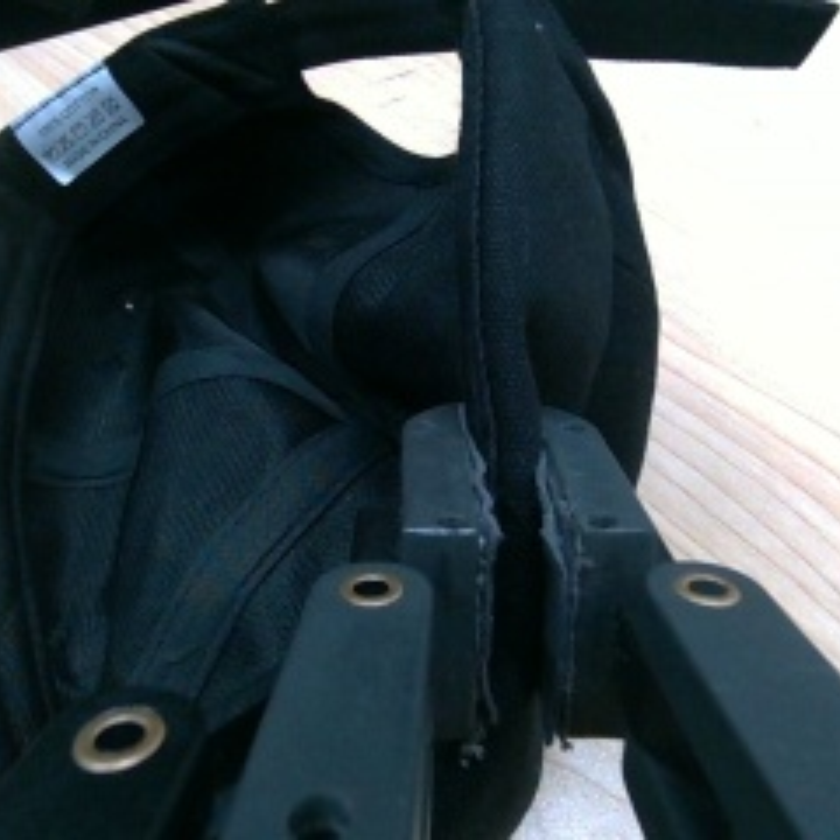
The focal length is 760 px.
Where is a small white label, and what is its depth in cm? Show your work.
Position in the image: (78, 124)
Opposite edges: (35, 156), (120, 95)
Apparent size = √((120 − 35)² + (156 − 95)²) = 105 px
Real size ≈ 2.8 cm
Distance = focal length × real size ÷ apparent size = 760 × 2.8 ÷ 105 = 20.3 cm
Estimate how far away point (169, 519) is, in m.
0.163
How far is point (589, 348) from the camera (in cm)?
12.3
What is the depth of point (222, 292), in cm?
20.9
